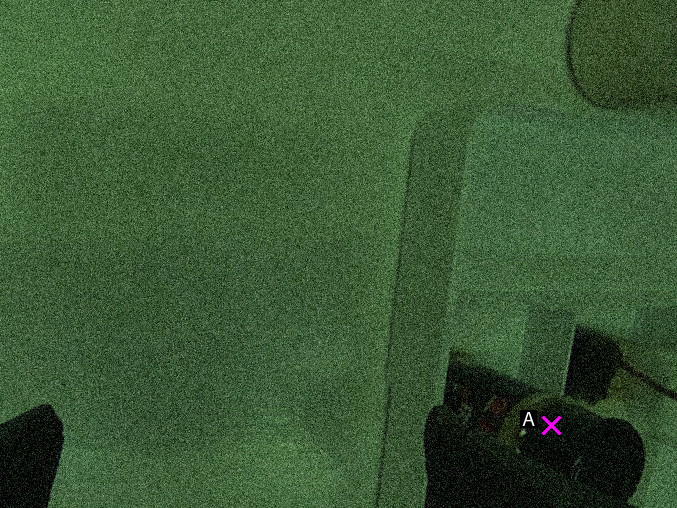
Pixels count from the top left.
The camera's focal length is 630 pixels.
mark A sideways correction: Right 116 mm.
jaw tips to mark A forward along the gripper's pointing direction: 47 mm.
